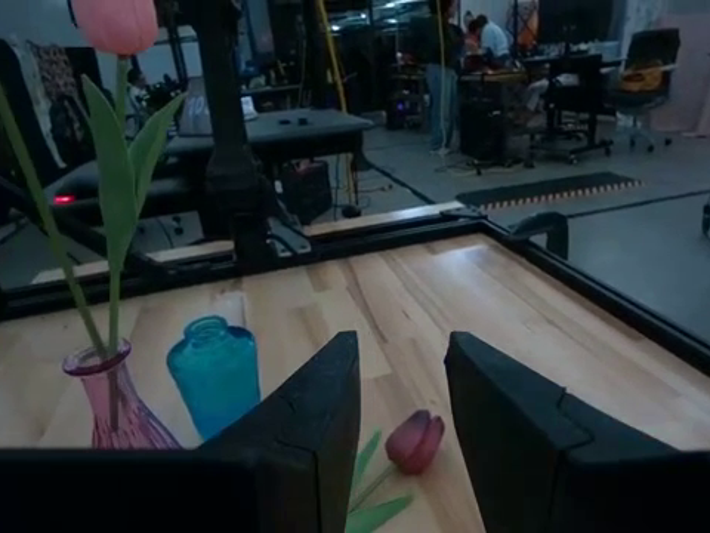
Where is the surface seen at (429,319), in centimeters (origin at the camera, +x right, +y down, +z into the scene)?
(8.4, 5.9, 53.9)

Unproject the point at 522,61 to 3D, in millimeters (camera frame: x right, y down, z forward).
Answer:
(1476, -1802, 4188)

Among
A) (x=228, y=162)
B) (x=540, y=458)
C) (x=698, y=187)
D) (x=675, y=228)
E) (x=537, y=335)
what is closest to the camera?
(x=540, y=458)

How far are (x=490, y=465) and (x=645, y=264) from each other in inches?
106.87

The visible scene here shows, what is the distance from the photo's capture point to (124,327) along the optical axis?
0.589 m

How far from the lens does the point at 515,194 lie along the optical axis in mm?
3576

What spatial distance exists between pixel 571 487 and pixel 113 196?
0.235 m

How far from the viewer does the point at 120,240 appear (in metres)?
0.238

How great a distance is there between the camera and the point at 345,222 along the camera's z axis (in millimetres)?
829

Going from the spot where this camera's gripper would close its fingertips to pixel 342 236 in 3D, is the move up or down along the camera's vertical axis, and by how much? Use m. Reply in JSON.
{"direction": "up", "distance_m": 0.068}

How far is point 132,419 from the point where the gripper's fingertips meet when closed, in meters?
0.225

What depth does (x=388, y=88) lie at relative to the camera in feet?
16.936

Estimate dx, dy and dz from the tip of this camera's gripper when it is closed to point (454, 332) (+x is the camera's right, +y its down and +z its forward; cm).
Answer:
(1.1, -0.4, 0.3)

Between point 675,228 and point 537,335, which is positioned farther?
point 675,228

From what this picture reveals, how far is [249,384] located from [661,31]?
4.925m

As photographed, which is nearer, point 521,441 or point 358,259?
point 521,441

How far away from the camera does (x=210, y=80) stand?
0.614m

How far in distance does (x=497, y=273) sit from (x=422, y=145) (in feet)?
15.842

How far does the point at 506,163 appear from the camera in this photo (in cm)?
438.7

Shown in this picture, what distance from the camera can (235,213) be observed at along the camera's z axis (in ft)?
2.263

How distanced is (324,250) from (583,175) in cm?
372.6

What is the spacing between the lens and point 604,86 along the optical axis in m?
4.153

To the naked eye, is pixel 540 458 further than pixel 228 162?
No

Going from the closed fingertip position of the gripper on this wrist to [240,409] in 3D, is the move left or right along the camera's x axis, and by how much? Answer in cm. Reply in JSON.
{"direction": "left", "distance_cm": 10.3}

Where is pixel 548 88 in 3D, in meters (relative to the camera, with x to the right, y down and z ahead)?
(1.705, -1.575, 4.202)

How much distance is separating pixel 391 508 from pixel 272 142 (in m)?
0.874

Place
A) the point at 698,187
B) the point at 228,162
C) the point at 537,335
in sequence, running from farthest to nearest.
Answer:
the point at 698,187 → the point at 228,162 → the point at 537,335
